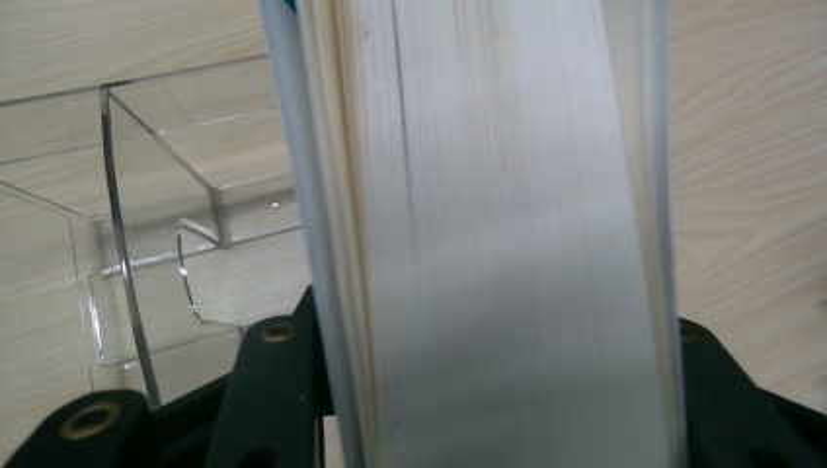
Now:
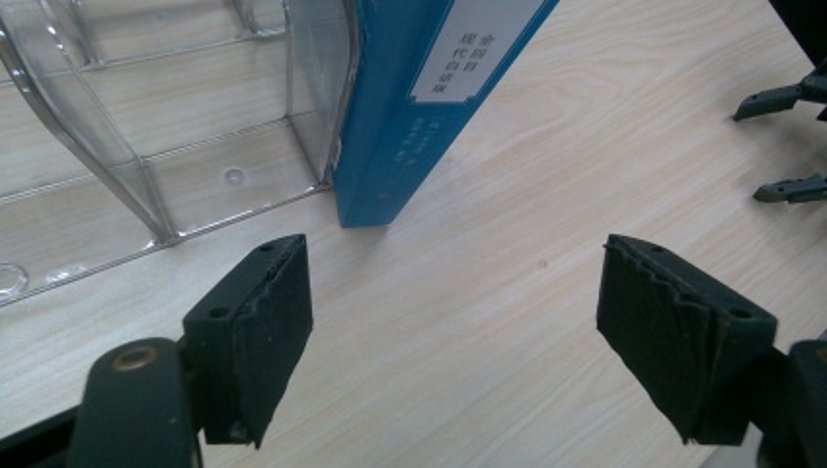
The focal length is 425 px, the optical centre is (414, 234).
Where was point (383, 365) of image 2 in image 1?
out of view
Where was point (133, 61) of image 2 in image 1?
[249, 242]
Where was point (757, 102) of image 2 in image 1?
out of view
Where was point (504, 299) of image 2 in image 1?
out of view
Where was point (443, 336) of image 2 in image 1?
out of view
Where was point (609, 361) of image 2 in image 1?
out of view
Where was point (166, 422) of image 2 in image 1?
on the gripper
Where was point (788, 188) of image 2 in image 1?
out of view
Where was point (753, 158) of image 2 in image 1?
out of view
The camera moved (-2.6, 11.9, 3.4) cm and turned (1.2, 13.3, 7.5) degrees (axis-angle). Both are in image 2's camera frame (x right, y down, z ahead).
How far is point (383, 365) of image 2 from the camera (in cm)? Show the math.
Match in image 1: out of view, so can't triangulate
Estimated depth ≈ 21.4 cm
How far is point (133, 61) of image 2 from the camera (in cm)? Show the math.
Match in image 1: (249, 242)
Lens distortion: small
Corrected for the turn = (249, 242) rotated by (-1.2, -13.3, -7.5) degrees = (125, 284)
Shift in y = 284 − 61 = 223 px
Pixels from centre = 284 − 234 = 50 px
Depth = (focal length × move down − pixels from centre × move ahead) ÷ shift = (425 × 11.9 − 50 × 3.4) ÷ 223 = (5057.5 − 170) ÷ 223 = 4887.5 ÷ 223 = 21.9 cm
